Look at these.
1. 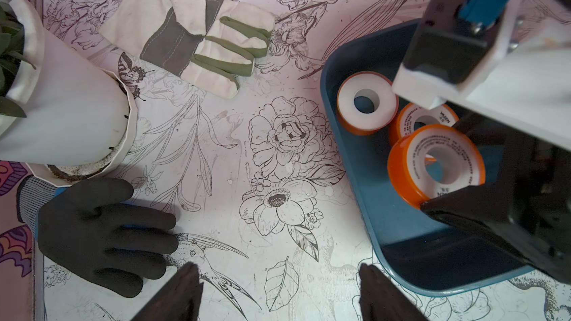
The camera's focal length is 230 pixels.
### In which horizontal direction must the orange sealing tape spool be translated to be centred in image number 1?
left

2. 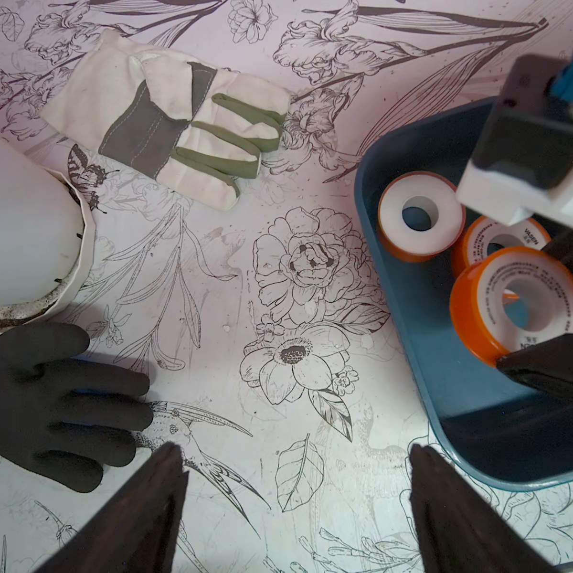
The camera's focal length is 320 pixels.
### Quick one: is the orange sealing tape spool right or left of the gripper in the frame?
right

